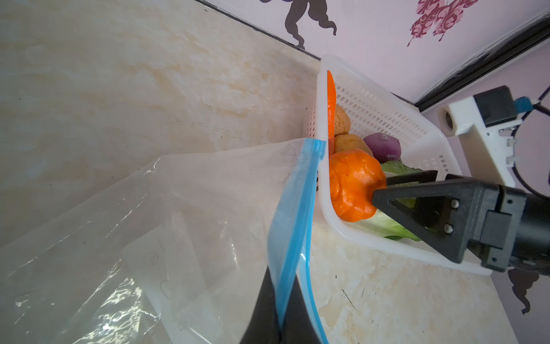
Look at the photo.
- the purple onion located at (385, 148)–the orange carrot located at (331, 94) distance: 15 cm.
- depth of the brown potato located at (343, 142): 32 cm.
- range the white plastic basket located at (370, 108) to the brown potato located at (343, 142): 11 cm.
